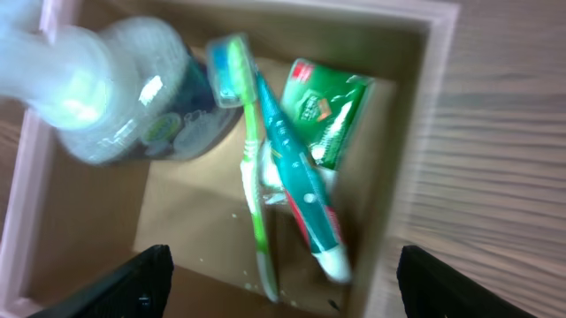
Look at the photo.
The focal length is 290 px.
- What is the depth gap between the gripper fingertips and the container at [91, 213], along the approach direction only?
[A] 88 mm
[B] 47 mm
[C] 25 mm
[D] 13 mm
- A
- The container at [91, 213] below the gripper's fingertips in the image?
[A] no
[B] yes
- A
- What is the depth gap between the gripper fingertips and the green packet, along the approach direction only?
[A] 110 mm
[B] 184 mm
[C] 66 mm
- A
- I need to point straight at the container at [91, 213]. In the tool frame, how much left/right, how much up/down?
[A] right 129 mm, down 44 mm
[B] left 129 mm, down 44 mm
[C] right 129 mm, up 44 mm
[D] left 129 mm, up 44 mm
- B
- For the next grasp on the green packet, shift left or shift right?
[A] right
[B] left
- A
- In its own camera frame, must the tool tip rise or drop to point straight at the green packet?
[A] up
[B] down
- A
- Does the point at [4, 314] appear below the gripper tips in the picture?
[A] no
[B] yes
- B
